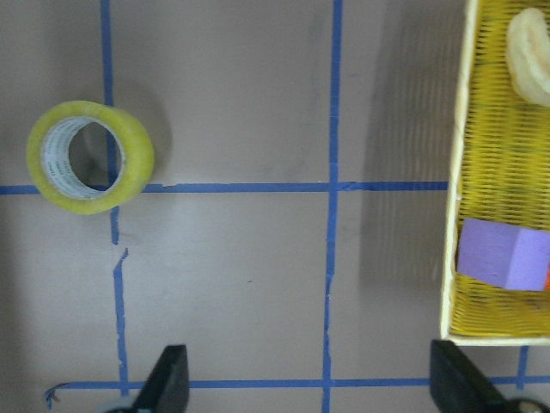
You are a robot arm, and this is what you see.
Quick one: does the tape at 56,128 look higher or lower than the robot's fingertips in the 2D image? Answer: Higher.
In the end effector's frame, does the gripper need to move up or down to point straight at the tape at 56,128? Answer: Up.
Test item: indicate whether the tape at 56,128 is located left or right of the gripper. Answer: Left.
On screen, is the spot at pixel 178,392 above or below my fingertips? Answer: Below.
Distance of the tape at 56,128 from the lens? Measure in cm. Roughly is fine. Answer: About 39 centimeters.
